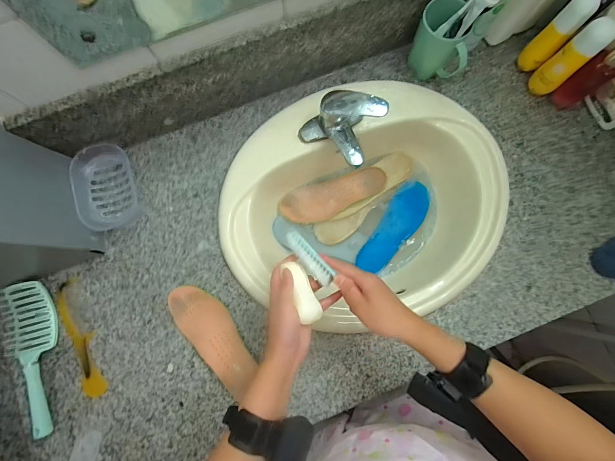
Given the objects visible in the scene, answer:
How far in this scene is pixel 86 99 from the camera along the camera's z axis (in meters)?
0.455

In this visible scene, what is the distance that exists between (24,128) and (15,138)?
2.4 centimetres

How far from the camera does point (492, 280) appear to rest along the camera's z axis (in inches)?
21.28

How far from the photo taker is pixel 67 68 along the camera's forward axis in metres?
0.412

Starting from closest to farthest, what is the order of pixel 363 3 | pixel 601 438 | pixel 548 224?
1. pixel 601 438
2. pixel 363 3
3. pixel 548 224

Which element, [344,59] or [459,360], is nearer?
[459,360]

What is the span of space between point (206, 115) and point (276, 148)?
15.1cm

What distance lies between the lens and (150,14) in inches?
24.41

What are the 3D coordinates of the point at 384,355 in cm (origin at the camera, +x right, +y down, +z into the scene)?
(13.2, 21.5, 52.6)

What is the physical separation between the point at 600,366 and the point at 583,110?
728 mm

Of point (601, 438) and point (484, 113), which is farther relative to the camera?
point (484, 113)

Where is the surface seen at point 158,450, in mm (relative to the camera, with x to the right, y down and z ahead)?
(-246, 362, 504)

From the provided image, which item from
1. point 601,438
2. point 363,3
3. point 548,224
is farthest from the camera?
point 548,224

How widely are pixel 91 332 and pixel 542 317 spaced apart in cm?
78.0

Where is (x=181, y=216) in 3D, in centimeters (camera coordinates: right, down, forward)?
(-23.3, -2.7, 57.0)

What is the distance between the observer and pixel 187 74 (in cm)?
48.0

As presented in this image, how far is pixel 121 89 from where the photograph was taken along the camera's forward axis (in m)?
0.461

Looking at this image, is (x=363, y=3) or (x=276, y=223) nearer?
(x=363, y=3)

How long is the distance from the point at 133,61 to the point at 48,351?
494mm

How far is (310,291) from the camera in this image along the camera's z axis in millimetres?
429

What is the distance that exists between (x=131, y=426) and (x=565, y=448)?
0.594m

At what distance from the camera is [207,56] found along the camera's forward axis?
0.462m

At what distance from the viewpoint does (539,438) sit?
31.0 cm
